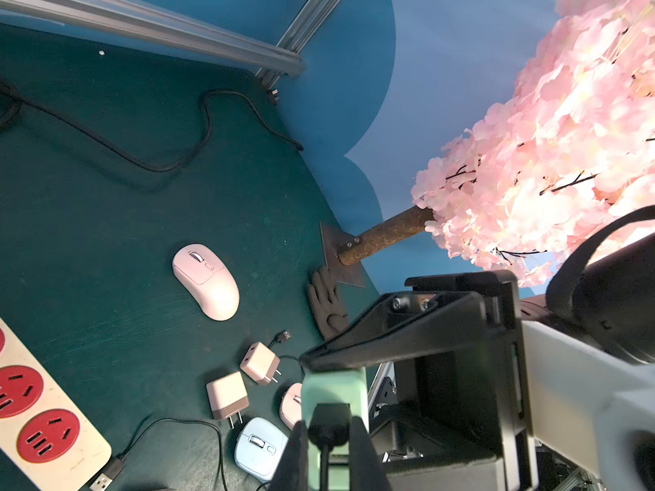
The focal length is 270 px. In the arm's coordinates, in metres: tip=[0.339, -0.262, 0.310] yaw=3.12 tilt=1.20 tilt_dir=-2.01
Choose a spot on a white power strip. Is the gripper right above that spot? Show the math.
White power strip: pixel (48, 451)
Going straight down, the gripper lands at: (113, 441)
Gap right in the image ≈ -0.049 m
Gap up in the image ≈ -0.007 m
Image right, in the arm's axes = (cos(yaw), sin(yaw)) = (cos(3.12), sin(3.12)) = (-1.000, 0.022)
Image up, in the arm's axes = (-sin(yaw), cos(yaw)) = (-0.022, -1.000)
Move = gap right × image right + gap up × image up = -0.049 × (-1.000, 0.022) + (-0.007) × (-0.022, -1.000) = (0.049, 0.006) m
Goal = tip + move = (0.339, -0.262) + (0.049, 0.006) = (0.388, -0.256) m
Length of the move = √(0.049² + 0.006²) = 0.049 m
Lined up (within 0.02 m)? 0.049 ≥ 0.02, so no
